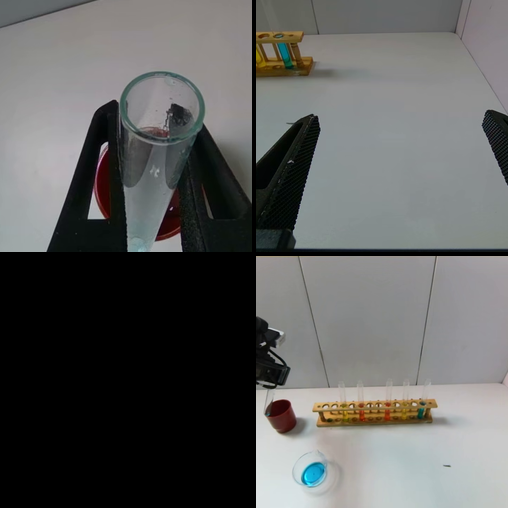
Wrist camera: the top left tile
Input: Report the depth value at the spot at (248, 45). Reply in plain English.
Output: About 33.4 cm.
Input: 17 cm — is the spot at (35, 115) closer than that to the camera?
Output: no
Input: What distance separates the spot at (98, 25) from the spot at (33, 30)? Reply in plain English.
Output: About 8.9 cm apart.
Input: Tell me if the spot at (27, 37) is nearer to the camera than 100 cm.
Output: yes
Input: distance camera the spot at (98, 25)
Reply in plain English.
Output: Around 39.0 cm.
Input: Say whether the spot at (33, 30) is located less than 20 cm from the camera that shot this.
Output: no
